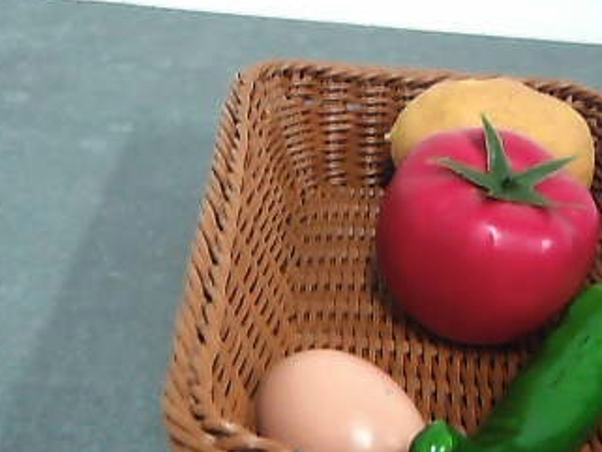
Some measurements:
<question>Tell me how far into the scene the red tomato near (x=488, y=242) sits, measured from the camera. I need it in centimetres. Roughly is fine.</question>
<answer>29 centimetres</answer>
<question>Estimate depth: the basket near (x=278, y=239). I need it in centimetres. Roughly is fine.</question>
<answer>36 centimetres</answer>
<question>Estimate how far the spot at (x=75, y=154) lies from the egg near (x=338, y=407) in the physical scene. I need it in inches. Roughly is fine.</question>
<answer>11 inches</answer>
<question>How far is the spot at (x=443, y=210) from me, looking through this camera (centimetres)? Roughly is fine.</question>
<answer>30 centimetres</answer>
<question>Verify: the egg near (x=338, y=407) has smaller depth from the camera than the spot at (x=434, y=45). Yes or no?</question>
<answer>yes</answer>
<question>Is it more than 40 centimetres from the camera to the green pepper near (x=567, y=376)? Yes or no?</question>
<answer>no</answer>
